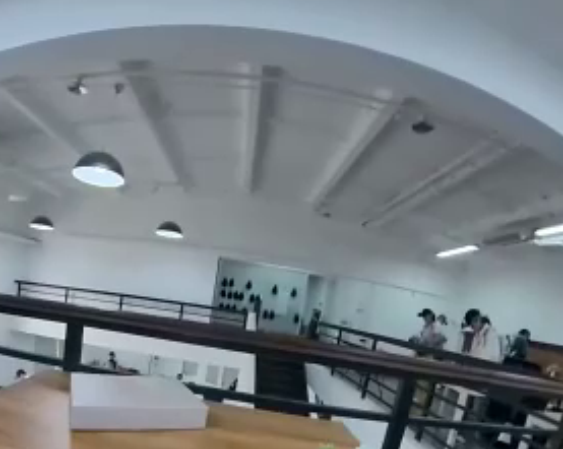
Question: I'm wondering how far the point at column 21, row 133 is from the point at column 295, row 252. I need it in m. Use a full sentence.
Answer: In the real scene, the point at column 295, row 252 and the point at column 21, row 133 are separated by 6.32 metres, point to point.

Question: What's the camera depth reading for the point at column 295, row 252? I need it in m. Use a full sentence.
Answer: In camera coordinates, the point at column 295, row 252 has a depth of 7.77 metres.

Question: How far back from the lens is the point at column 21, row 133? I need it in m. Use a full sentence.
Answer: The estimated depth of the point at column 21, row 133 from the camera is 4.39 metres.

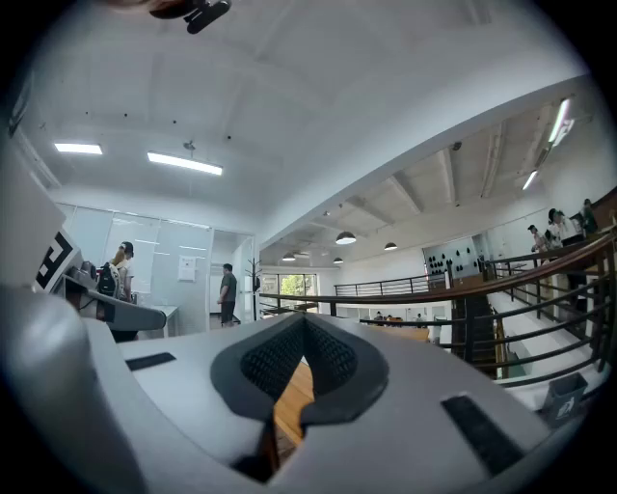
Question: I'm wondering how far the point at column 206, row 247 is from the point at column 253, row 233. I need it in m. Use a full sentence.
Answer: In the real scene, the point at column 253, row 233 and the point at column 206, row 247 are separated by 1.14 metres, point to point.

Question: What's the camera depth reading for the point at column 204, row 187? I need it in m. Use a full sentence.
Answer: In camera coordinates, the point at column 204, row 187 has a depth of 3.02 metres.

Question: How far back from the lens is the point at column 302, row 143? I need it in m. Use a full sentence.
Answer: The estimated depth of the point at column 302, row 143 from the camera is 2.56 metres.

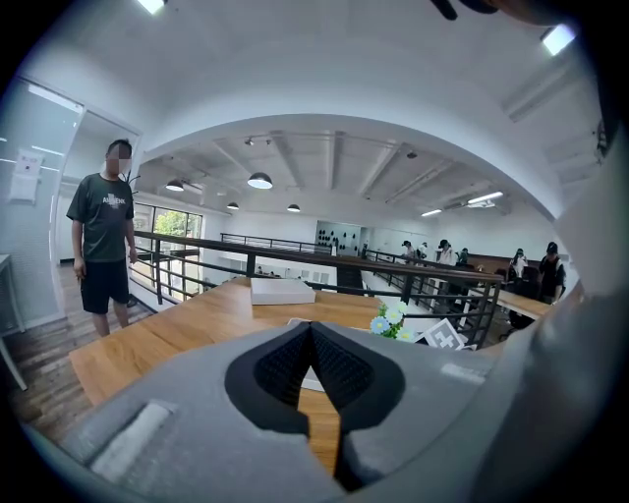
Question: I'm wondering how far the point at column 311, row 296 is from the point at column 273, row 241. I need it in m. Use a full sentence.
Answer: In the real scene, the point at column 273, row 241 and the point at column 311, row 296 are separated by 7.36 metres, point to point.

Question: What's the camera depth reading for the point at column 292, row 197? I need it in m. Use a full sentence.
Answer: In camera coordinates, the point at column 292, row 197 has a depth of 7.31 metres.

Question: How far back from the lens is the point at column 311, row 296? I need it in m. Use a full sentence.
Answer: The estimated depth of the point at column 311, row 296 from the camera is 0.78 metres.

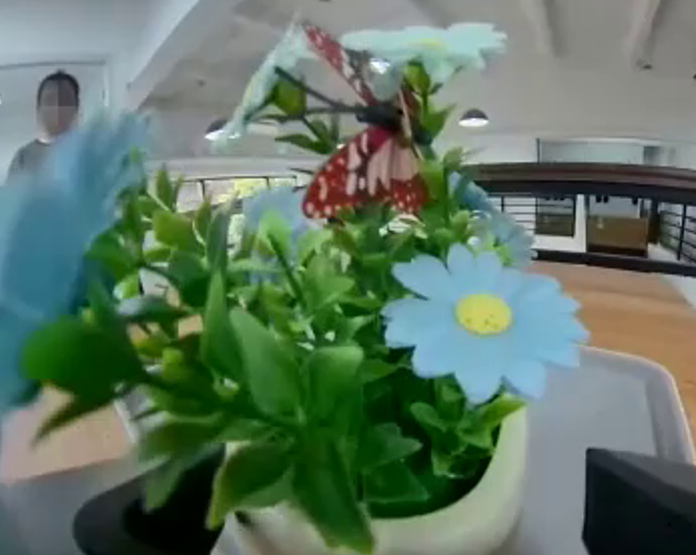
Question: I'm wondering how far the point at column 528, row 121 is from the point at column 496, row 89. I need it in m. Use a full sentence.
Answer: In the real scene, the point at column 496, row 89 and the point at column 528, row 121 are separated by 1.11 metres, point to point.

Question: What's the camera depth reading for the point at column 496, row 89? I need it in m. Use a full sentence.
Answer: In camera coordinates, the point at column 496, row 89 has a depth of 5.68 metres.

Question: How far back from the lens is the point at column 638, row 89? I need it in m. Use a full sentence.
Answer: The estimated depth of the point at column 638, row 89 from the camera is 3.98 metres.

